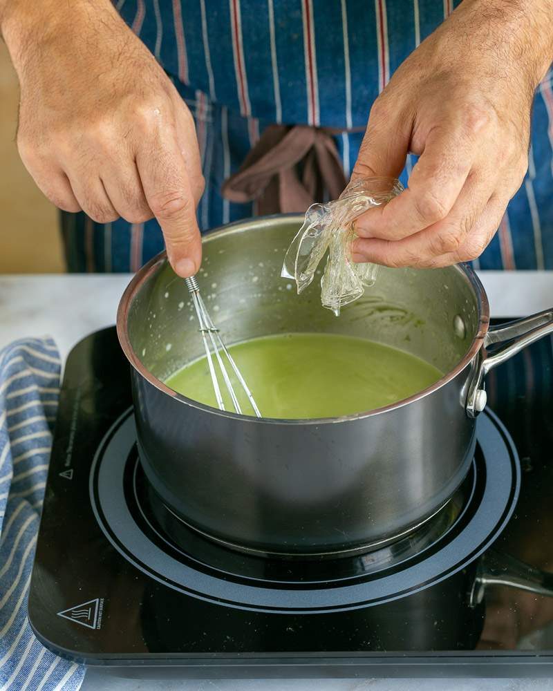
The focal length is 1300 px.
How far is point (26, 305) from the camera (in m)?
0.755
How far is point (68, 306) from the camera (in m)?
0.755
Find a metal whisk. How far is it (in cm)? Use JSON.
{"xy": [216, 350], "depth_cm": 62.5}
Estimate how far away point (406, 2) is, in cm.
71.7
